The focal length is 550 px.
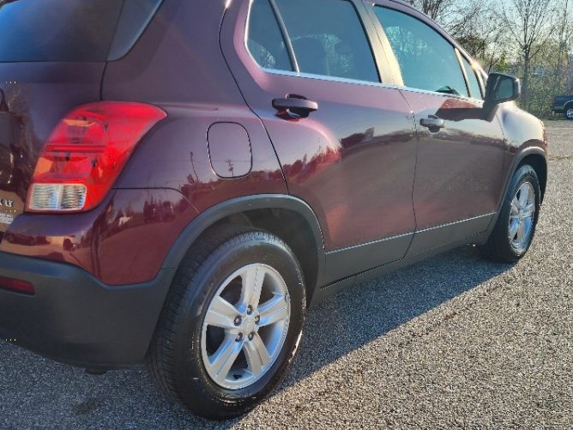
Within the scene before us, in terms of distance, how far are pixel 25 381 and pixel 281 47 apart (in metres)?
2.00

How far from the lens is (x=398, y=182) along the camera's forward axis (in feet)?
10.1

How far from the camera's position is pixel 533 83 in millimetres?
37040

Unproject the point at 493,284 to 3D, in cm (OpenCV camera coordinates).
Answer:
(151, 51, 413)

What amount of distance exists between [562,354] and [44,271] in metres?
2.68

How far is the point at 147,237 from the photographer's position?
1931 mm

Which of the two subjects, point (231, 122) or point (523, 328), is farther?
point (523, 328)

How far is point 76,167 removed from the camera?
1819 mm

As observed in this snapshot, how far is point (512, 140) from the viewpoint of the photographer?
420 cm

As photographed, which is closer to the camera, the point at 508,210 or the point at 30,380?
the point at 30,380

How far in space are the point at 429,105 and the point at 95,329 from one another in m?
2.35

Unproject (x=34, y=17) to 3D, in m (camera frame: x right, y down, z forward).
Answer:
(-1.04, -0.82, 2.20)

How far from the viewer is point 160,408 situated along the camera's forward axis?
94.7 inches

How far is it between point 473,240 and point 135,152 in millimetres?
2894

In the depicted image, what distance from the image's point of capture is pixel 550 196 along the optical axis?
7717 millimetres

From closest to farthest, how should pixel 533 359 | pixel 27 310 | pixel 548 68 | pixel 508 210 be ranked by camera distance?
pixel 27 310 < pixel 533 359 < pixel 508 210 < pixel 548 68

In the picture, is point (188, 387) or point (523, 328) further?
point (523, 328)

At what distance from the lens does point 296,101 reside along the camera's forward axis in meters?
2.46

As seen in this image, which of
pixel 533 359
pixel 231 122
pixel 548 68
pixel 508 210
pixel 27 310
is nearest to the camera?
pixel 27 310

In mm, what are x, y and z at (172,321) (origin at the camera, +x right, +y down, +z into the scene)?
(-433, 404, 2057)

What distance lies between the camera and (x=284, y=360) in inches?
100

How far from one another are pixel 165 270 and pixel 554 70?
4566cm

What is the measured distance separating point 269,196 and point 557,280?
2.90 metres
